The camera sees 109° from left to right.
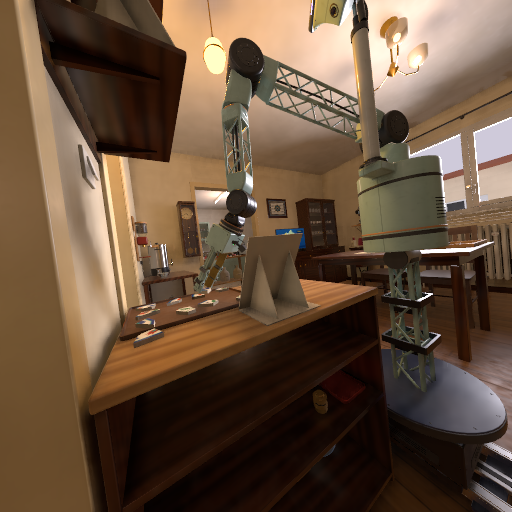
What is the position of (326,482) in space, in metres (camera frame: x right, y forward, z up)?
(0.262, 0.668, -0.841)

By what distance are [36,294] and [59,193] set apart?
0.156 m

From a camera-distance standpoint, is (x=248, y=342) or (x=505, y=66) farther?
(x=505, y=66)

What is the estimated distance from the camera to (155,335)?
43.2 centimetres

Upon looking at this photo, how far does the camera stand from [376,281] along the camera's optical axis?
3.645 meters

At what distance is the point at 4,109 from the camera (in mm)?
228

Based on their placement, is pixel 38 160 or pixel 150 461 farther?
pixel 150 461

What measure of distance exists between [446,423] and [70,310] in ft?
3.627

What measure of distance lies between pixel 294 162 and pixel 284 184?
0.458 m

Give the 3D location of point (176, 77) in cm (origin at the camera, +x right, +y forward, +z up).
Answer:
(-18.5, 41.8, 41.5)

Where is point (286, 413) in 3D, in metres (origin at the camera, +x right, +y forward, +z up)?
(0.106, 0.627, -0.548)

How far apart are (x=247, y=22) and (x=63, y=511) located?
7.663ft

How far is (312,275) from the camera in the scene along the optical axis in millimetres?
3541

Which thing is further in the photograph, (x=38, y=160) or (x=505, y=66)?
(x=505, y=66)

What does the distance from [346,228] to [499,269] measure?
2.227m

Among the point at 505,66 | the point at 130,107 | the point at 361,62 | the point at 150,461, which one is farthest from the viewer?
the point at 505,66

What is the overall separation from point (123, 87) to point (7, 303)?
501mm

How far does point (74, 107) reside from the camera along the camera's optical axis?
421 mm

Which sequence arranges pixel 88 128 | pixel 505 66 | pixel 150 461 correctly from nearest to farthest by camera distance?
pixel 150 461, pixel 88 128, pixel 505 66

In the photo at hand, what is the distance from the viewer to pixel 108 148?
611 millimetres

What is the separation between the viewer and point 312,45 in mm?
1531

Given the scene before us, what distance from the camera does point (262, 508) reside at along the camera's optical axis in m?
0.403

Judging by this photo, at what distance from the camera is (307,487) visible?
0.661m
